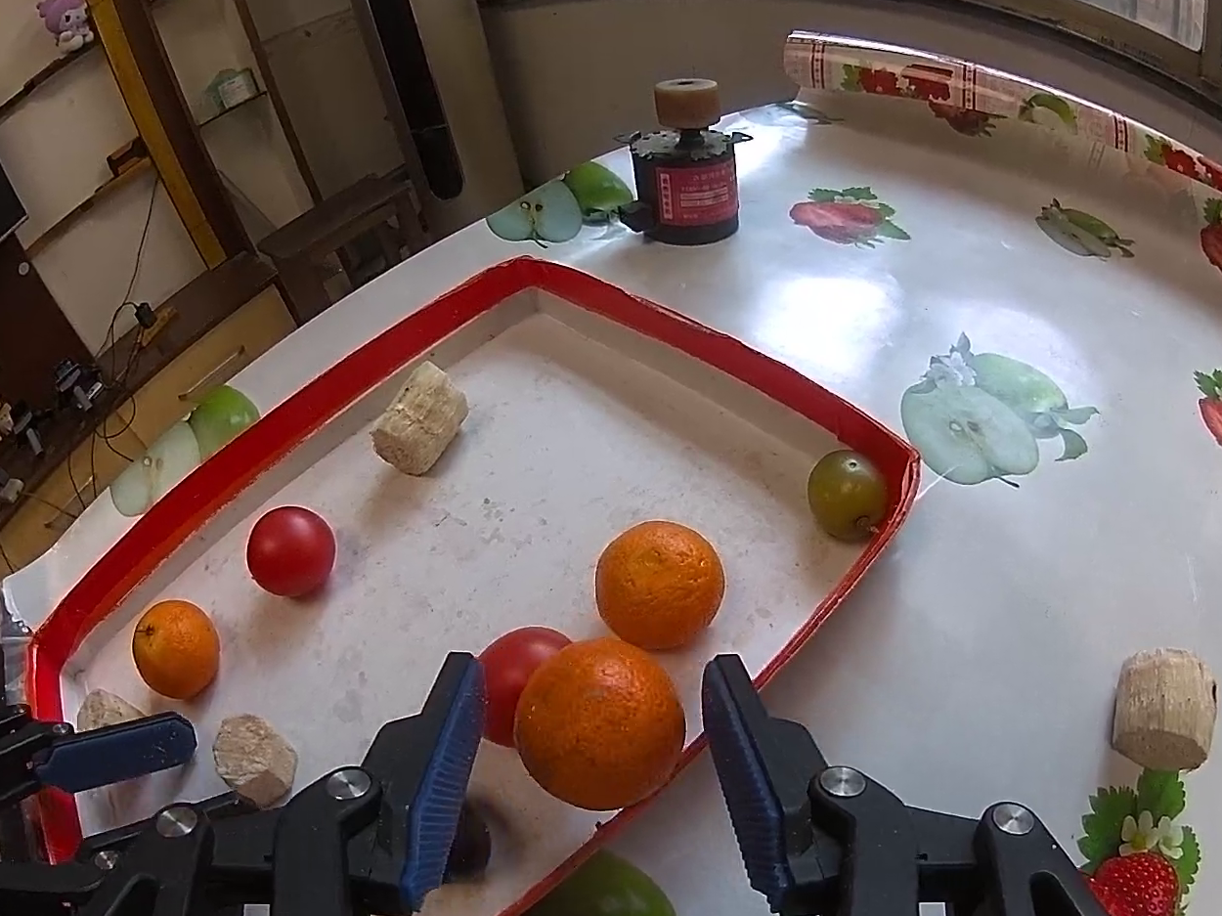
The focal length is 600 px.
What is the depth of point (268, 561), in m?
0.184
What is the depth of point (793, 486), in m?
0.195
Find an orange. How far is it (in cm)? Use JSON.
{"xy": [598, 720], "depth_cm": 11.1}
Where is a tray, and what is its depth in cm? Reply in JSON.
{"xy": [614, 412], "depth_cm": 23.0}
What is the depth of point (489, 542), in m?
0.202
